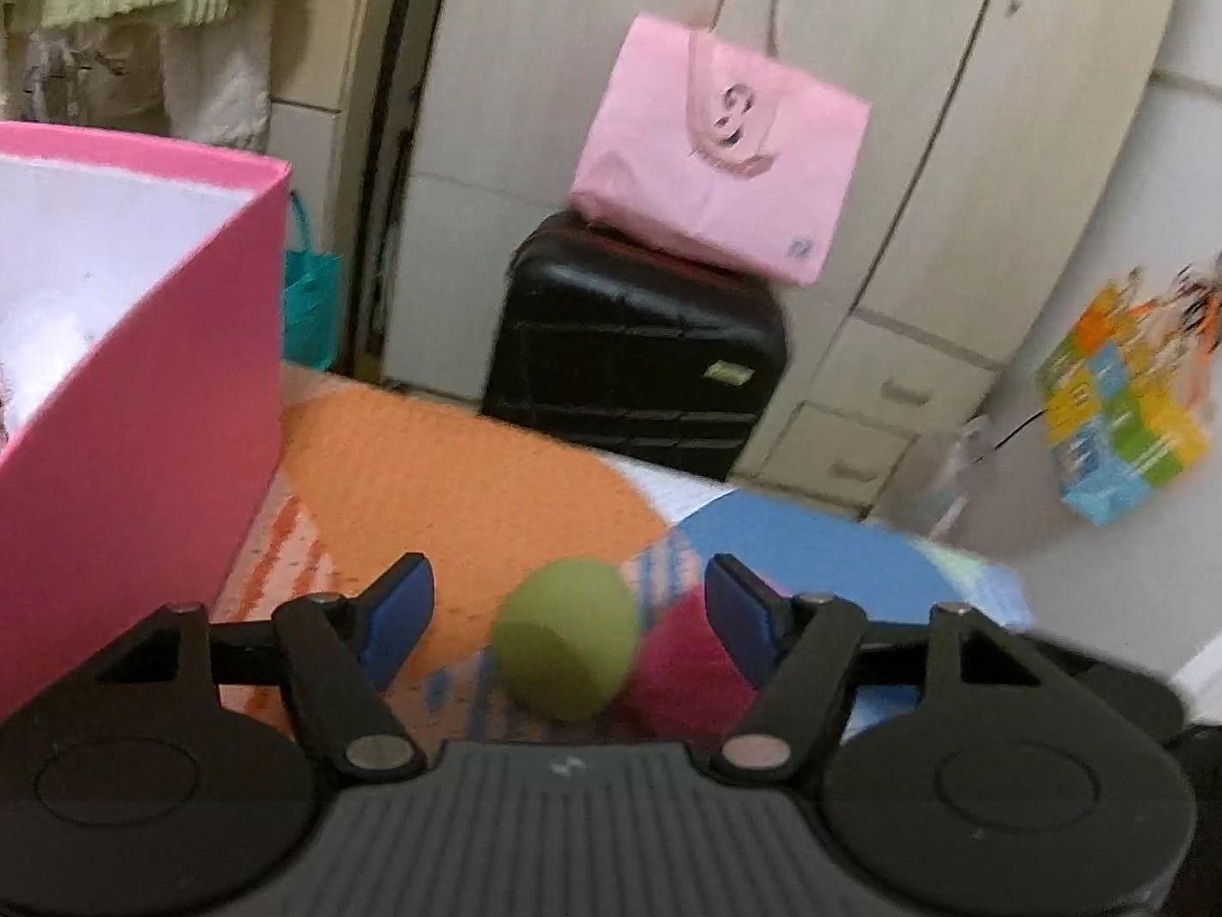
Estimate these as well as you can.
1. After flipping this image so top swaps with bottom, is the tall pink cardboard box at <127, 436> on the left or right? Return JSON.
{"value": "left"}
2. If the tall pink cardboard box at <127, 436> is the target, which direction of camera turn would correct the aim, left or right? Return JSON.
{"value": "left"}
